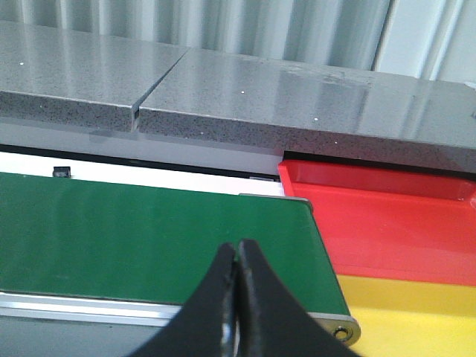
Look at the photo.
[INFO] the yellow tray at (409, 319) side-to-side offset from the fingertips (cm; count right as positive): 15.7
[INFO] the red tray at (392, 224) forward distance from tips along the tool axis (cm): 34.0
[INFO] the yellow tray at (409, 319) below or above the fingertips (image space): below
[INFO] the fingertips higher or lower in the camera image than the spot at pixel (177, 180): lower
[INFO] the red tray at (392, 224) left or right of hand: right
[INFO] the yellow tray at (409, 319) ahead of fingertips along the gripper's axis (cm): 17.6
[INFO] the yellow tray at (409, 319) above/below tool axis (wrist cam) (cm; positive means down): 18.0
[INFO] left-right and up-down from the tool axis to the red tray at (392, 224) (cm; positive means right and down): (20.4, 17.1)
